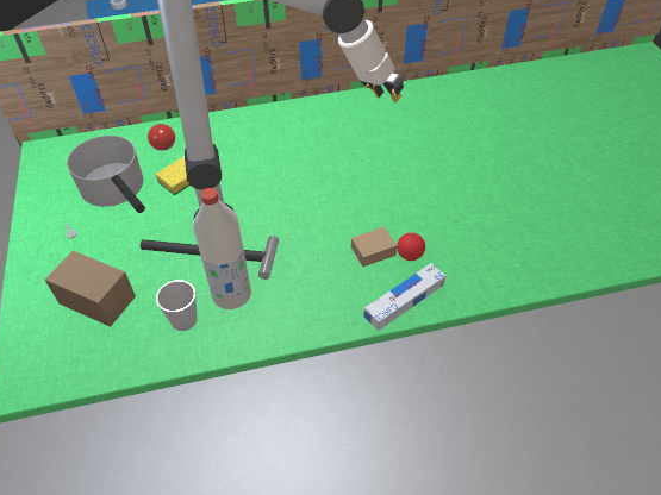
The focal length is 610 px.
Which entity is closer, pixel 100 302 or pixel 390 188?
pixel 100 302

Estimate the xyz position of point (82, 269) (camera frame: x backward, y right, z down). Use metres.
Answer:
(-1.279, -0.529, 0.047)

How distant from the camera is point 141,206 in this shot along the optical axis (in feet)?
4.457

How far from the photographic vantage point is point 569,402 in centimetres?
199.6

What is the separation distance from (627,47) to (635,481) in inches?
53.18

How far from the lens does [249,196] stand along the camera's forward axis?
5.069 ft

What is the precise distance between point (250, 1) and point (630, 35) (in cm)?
122.1

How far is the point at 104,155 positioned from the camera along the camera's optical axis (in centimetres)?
160.2

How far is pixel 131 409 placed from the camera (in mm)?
1985

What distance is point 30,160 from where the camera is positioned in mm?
1648

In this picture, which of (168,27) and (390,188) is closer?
(168,27)

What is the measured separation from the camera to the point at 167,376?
3.977 ft

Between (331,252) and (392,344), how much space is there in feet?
2.701

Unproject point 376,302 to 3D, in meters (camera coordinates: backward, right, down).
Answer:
(-1.284, 0.098, 0.117)

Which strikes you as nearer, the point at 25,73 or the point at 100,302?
the point at 100,302

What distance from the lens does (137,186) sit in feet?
5.082

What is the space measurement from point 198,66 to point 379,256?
22.45 inches
